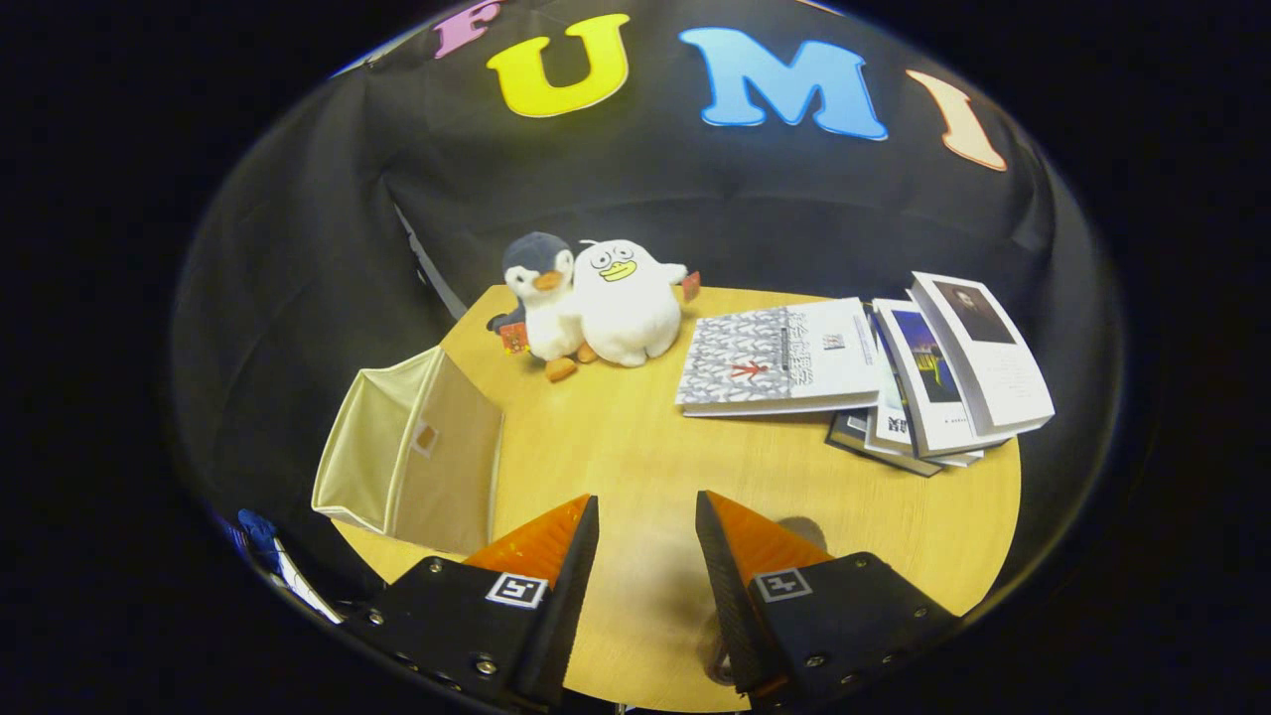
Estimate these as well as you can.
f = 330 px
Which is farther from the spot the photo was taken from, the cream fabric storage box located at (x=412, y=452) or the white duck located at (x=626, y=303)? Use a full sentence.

Between the cream fabric storage box located at (x=412, y=452) and the white duck located at (x=626, y=303), the greater distance from the camera belongs to the white duck.

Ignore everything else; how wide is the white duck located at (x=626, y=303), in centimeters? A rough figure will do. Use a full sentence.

The width across the white duck located at (x=626, y=303) works out to 15 centimeters.

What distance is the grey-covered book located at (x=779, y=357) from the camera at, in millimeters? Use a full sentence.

From the lens, the grey-covered book located at (x=779, y=357) is about 365 millimeters away.

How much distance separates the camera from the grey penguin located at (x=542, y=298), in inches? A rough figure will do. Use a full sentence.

The grey penguin located at (x=542, y=298) appears at a camera distance of 17 inches.

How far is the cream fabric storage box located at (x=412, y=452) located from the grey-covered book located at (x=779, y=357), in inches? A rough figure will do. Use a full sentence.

The cream fabric storage box located at (x=412, y=452) and the grey-covered book located at (x=779, y=357) are 17 inches apart.

